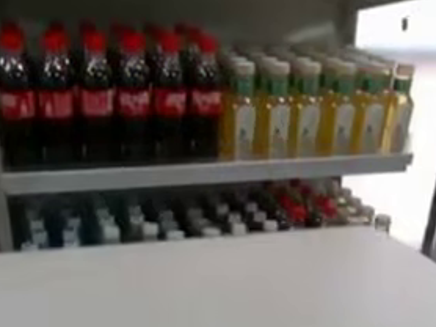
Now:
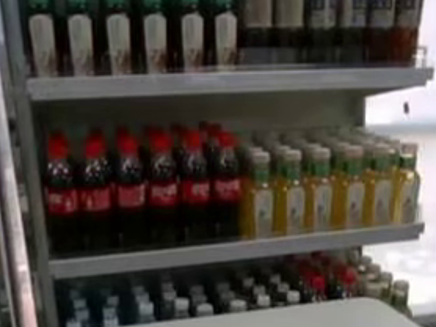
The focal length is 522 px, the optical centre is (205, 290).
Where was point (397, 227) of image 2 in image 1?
[385, 156]
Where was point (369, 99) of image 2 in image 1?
[362, 14]
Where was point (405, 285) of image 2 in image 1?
[387, 220]
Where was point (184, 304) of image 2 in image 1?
[153, 229]
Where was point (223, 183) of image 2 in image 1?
[202, 94]
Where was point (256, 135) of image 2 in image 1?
[238, 46]
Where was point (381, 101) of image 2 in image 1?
[376, 16]
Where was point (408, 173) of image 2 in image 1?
[401, 98]
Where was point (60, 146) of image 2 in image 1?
[13, 38]
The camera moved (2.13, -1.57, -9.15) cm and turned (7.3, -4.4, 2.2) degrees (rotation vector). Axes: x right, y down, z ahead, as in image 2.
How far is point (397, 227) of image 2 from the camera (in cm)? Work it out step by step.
In image 1: (385, 156)
Lens distortion: small
Without the rotation = (385, 156) rotated by (-7.3, 4.4, -2.2) degrees = (422, 215)
Parallax in x = 422 − 397 = 25 px
Pixels from centre = 422 − 205 = 217 px
Depth = (focal length × move right − pixels from centre × move ahead) / parallax = (522 × 2.13 − 217 × (-9.15)) / 25 = (1111.86 − (-1985.55)) / 25 = 3097.41 / 25 = 123.9 cm
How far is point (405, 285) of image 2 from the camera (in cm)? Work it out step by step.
In image 1: (387, 220)
Lens distortion: small
Without the rotation = (387, 220) rotated by (-7.3, 4.4, -2.2) degrees = (430, 278)
Parallax in x = 430 − 405 = 25 px
Pixels from centre = 430 − 205 = 225 px
Depth = (focal length × move right − pixels from centre × move ahead) / parallax = (522 × 2.13 − 225 × (-9.15)) / 25 = (1111.86 − (-2058.75)) / 25 = 3170.61 / 25 = 126.8 cm
